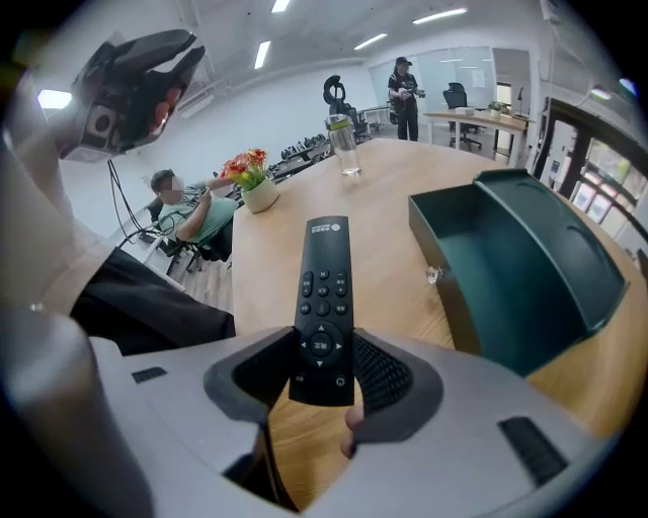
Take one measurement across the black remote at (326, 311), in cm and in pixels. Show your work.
True span ≈ 4.2 cm
Endpoints: (296, 311), (352, 311)
Span in the image = 352 - 296 = 56 px
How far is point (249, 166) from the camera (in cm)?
39.3
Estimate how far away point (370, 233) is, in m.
0.259
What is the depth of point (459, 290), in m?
0.107
